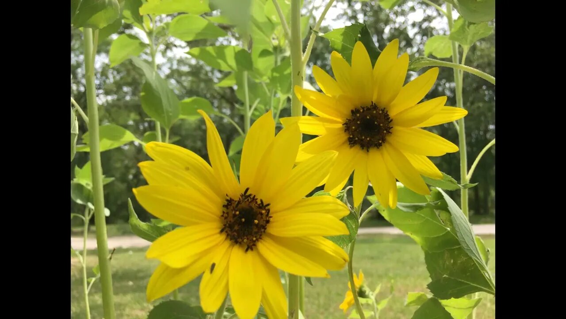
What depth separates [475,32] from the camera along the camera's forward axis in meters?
0.26

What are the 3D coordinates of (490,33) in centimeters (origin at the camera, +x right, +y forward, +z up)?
(13, 26, 8)

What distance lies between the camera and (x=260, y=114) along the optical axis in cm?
46

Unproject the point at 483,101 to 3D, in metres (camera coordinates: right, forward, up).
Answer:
(0.97, 2.07, 0.28)

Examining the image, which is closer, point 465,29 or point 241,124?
point 465,29

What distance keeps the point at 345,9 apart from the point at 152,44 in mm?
761

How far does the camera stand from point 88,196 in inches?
14.9

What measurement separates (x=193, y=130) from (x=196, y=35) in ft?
6.25

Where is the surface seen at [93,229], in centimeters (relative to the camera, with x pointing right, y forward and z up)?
(-103, 231, -38)

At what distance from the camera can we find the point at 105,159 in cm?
194

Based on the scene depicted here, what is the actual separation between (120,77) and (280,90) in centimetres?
235

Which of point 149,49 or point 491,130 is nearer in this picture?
point 149,49

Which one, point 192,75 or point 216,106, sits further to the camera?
point 192,75

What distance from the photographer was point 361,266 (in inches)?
57.1

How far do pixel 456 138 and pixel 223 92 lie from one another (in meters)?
1.27

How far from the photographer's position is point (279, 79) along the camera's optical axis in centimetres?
33

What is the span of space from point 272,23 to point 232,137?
2035 mm

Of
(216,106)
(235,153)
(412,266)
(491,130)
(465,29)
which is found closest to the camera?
(465,29)

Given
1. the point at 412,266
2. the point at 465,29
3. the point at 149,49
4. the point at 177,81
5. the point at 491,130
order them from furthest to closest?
the point at 177,81 > the point at 491,130 > the point at 412,266 > the point at 149,49 > the point at 465,29

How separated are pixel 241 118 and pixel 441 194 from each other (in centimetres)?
192

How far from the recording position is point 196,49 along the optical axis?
0.32 meters

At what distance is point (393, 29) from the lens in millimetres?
2379

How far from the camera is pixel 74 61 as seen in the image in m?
2.04
